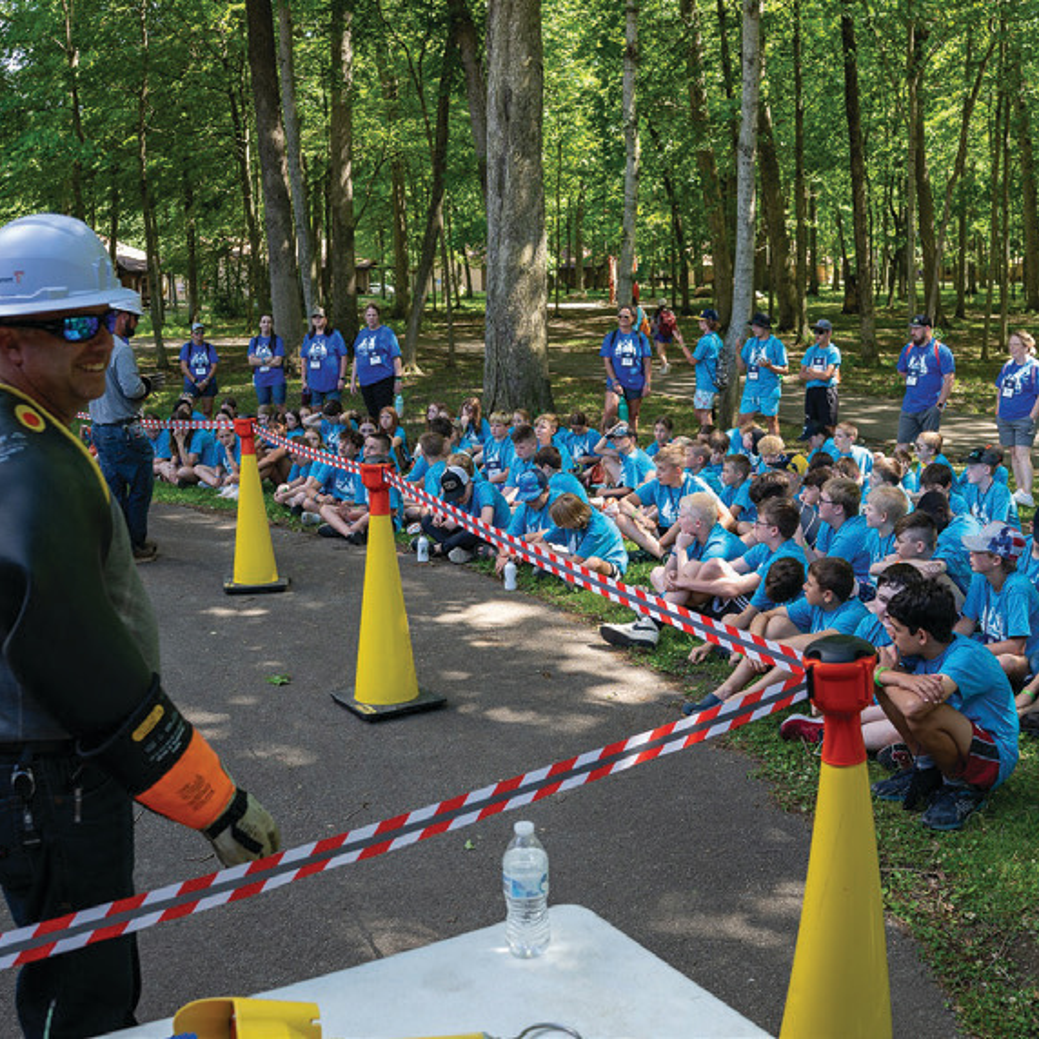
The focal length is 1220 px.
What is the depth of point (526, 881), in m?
2.971
